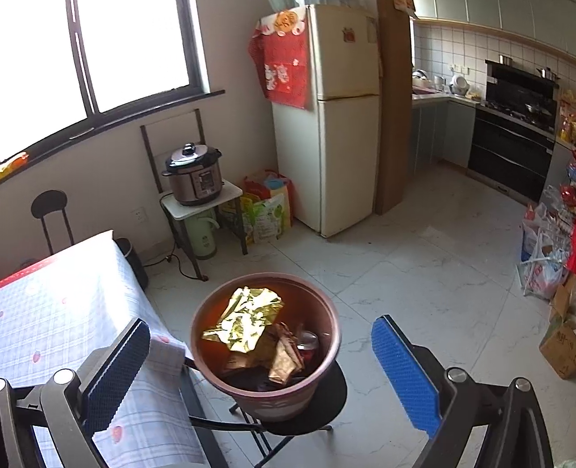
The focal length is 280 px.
Prompt: how much deeper in the frame is the point at (90, 142) than the point at (132, 427)
Use feet. Leave out the unit.
Response: 2.9

Prompt: Estimate how far from the lens the point at (306, 233) is. Use feet. Leave out the unit.
Response: 5.9

Prompt: Which of the point at (287, 320) and the point at (428, 271) is the camera farther from?
Response: point at (428, 271)

Prompt: Report the point-to-point distance between the point at (90, 142) and the point at (408, 56). Use feet. Leave out the unit.
Response: 6.4

